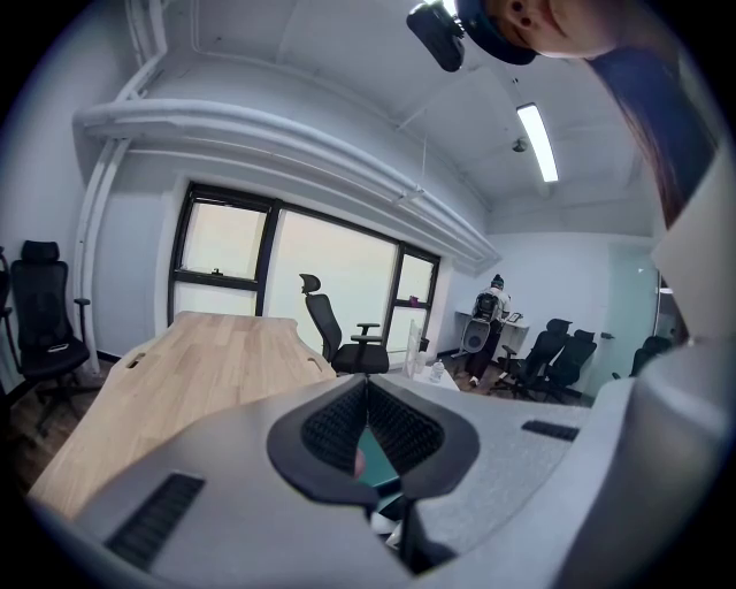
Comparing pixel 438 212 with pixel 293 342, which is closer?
pixel 293 342

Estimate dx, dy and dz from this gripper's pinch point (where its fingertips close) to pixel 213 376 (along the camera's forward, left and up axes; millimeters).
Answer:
(287, 480, -209)

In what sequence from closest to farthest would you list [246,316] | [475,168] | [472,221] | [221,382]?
[221,382] → [246,316] → [475,168] → [472,221]

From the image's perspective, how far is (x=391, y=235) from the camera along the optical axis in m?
2.356

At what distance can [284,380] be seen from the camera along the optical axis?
0.503 metres

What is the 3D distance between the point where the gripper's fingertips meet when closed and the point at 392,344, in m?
2.804

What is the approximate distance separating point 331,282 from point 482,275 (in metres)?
3.075

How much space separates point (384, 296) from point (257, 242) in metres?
1.807

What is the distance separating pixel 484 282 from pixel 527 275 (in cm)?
84.9

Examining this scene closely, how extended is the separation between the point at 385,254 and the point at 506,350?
203.3 cm

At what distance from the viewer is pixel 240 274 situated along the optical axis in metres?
1.519

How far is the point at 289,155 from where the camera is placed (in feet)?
3.681

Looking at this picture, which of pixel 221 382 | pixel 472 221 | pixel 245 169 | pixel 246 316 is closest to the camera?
pixel 221 382

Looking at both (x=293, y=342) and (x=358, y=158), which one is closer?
(x=293, y=342)

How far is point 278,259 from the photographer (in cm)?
172.0

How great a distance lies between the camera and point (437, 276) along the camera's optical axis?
3.085 m

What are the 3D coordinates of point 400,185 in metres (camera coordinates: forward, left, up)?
(1.447, -0.317, 0.989)

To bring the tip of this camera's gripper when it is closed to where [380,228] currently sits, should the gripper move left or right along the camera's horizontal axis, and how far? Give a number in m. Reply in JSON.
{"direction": "right", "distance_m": 0.163}

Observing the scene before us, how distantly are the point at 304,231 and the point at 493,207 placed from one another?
391.9 cm

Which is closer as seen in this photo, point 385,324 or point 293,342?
point 293,342

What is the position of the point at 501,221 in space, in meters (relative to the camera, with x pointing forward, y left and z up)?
(2.944, -2.838, 1.482)

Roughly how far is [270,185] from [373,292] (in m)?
1.779

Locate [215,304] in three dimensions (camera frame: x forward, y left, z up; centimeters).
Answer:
(140.2, 150.5, -12.4)

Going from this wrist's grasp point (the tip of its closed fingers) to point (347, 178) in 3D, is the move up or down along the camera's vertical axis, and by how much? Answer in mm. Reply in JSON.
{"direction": "up", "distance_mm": 1124}

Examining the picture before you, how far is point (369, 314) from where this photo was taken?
8.110ft

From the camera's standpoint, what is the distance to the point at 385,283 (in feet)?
8.365

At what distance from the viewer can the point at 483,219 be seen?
10.551 ft
